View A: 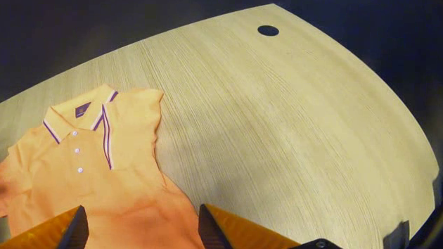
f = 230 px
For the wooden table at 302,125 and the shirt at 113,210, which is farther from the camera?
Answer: wooden table
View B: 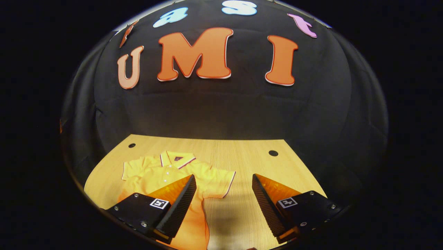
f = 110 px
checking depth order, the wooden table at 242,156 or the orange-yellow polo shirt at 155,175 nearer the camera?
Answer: orange-yellow polo shirt
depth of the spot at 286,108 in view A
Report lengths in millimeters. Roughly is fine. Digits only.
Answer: 361
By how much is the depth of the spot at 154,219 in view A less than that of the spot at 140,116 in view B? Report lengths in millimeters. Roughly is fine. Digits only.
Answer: 302
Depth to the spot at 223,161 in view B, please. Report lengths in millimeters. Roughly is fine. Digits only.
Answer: 454
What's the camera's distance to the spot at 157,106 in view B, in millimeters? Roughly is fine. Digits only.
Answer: 514
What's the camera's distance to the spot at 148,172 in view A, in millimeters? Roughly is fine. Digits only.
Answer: 291
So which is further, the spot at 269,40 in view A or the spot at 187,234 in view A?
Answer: spot at 269,40 in view A
